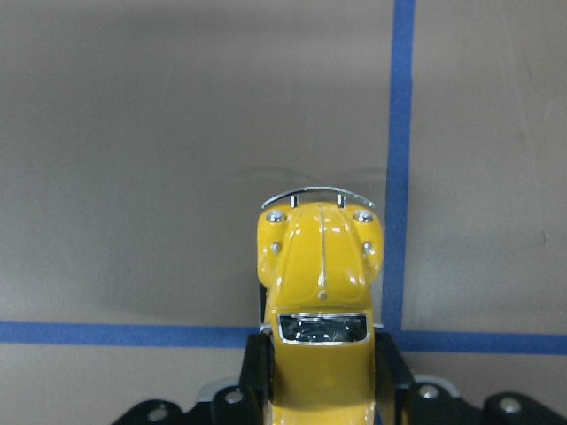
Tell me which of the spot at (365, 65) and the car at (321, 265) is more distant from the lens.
The spot at (365, 65), it's more distant.

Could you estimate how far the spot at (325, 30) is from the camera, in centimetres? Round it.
The camera is 19 centimetres from the spot at (325, 30).

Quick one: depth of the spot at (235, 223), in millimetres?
Maybe 191 millimetres.

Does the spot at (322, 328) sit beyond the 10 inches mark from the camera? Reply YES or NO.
NO

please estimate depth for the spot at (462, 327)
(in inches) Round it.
The spot at (462, 327) sits about 8 inches away.

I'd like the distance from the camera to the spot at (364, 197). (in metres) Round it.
Around 0.19 metres.

